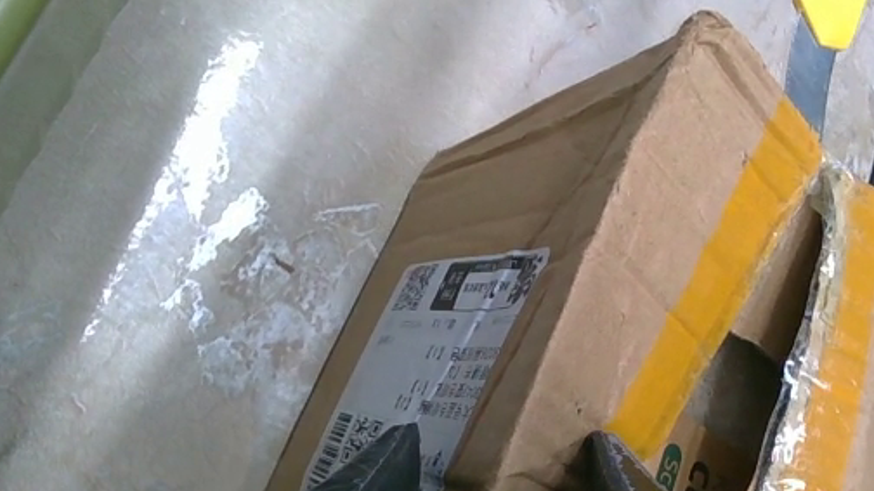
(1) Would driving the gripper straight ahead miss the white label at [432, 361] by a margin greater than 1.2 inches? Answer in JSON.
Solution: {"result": false}
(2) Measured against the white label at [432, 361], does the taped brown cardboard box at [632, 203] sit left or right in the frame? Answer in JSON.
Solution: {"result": "right"}
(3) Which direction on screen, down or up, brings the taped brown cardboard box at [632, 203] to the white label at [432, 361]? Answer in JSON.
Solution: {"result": "down"}
